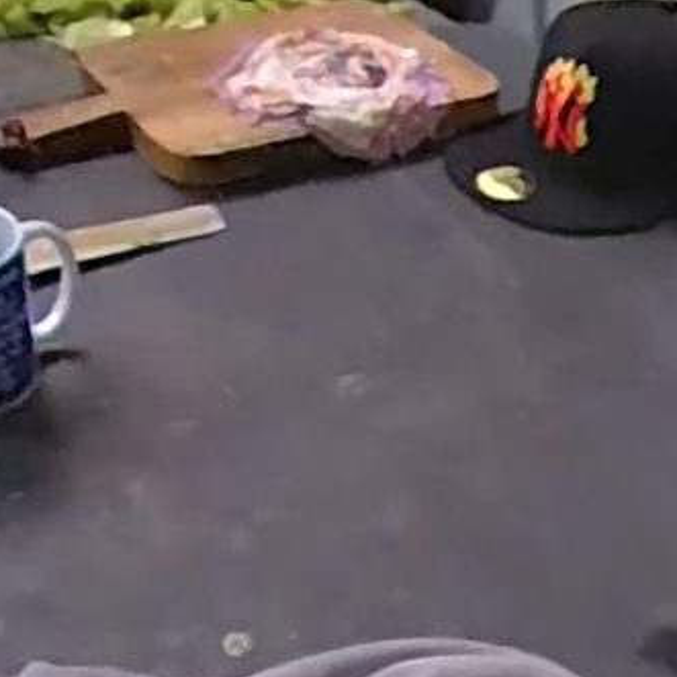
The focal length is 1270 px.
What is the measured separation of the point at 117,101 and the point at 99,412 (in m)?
0.361

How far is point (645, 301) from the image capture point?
2.756 ft

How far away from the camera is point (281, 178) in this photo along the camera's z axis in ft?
3.033

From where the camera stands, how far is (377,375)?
769mm

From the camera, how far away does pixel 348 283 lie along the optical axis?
833 millimetres

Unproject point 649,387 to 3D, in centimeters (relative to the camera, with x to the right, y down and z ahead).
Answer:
(18.6, 2.9, 76.9)

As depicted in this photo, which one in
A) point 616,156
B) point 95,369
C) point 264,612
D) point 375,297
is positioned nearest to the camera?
point 264,612

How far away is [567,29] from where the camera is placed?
3.058 feet

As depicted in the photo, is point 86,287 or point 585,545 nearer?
point 585,545

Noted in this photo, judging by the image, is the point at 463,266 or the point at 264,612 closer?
the point at 264,612

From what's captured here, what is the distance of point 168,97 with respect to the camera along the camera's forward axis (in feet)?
3.212

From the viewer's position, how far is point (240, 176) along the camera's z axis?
91.8cm

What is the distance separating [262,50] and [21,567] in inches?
22.18

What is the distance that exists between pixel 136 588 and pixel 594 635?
0.212 meters

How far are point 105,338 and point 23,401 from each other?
0.275 feet

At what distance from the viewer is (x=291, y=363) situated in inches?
29.94

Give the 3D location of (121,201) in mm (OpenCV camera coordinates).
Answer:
(-157, -99, 915)

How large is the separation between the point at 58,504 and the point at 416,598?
187mm

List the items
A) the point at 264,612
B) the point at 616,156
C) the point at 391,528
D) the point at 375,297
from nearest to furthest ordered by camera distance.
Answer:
the point at 264,612, the point at 391,528, the point at 375,297, the point at 616,156

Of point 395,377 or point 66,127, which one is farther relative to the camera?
point 66,127

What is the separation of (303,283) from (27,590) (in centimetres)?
30.2

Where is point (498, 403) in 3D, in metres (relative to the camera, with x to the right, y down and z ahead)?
(0.094, 0.039, 0.755)

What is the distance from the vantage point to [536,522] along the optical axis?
26.16 inches
